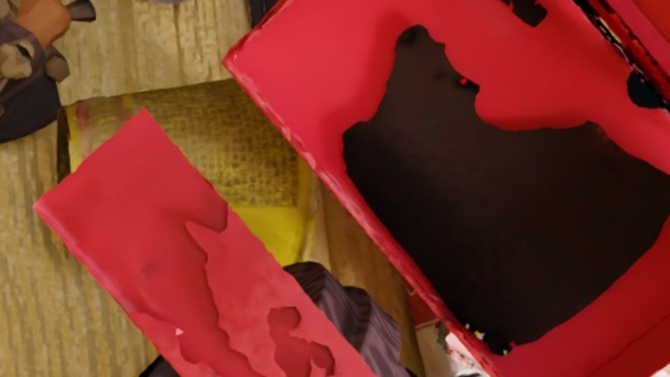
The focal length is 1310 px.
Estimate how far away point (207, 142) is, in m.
0.55
